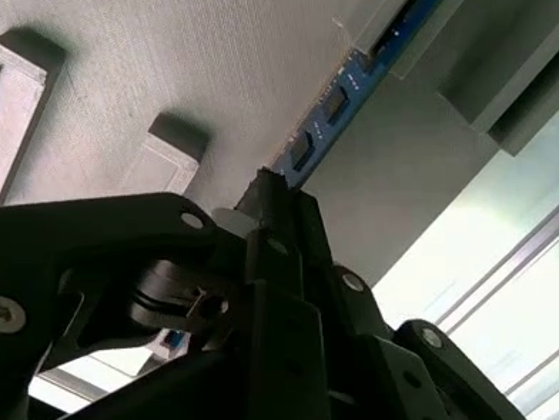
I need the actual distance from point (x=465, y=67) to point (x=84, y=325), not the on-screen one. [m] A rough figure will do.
About 0.12 m.
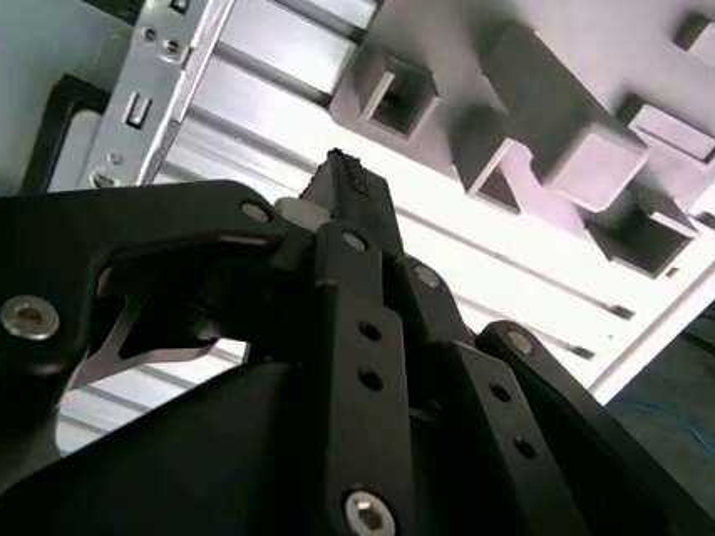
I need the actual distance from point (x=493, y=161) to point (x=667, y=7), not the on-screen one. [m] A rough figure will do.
About 0.11 m.
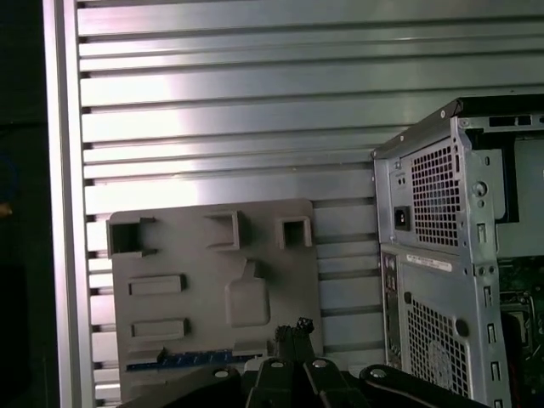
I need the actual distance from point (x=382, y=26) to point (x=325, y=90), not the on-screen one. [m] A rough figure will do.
About 0.10 m.
